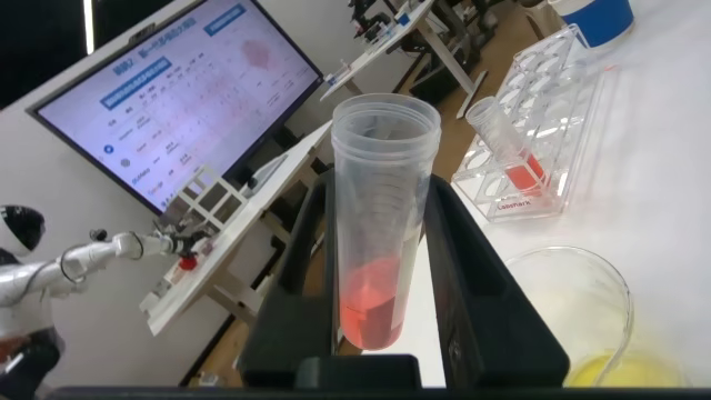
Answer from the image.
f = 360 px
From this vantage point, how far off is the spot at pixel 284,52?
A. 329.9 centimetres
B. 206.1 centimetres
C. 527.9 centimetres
A
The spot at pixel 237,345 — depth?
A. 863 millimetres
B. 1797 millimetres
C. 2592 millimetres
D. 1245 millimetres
C
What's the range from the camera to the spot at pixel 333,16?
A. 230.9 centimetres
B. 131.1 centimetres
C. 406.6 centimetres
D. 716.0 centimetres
C
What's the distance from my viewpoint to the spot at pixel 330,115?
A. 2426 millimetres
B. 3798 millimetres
B
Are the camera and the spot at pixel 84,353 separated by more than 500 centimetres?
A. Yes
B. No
B
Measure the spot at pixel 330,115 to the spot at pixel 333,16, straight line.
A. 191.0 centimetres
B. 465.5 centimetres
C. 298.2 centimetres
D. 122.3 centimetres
D
